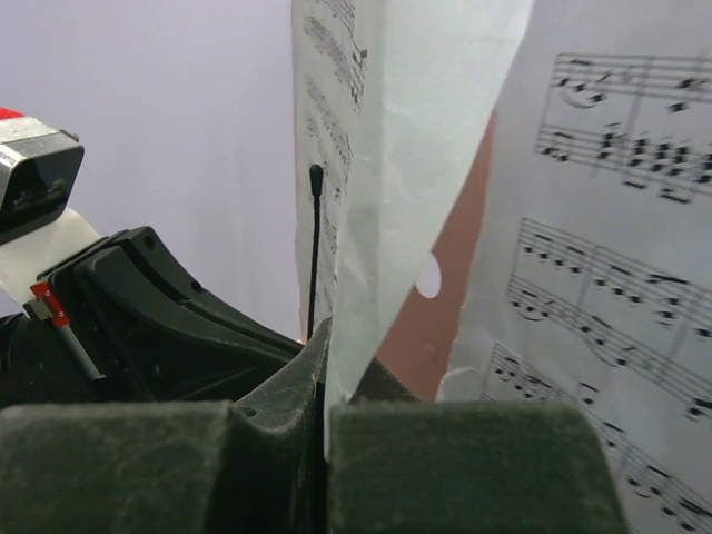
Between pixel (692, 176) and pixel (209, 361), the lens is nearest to pixel (692, 176).
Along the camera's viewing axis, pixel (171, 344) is 200 mm out.
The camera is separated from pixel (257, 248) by 618 mm.
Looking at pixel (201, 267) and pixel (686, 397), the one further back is pixel (201, 267).
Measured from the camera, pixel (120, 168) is 512 mm away.
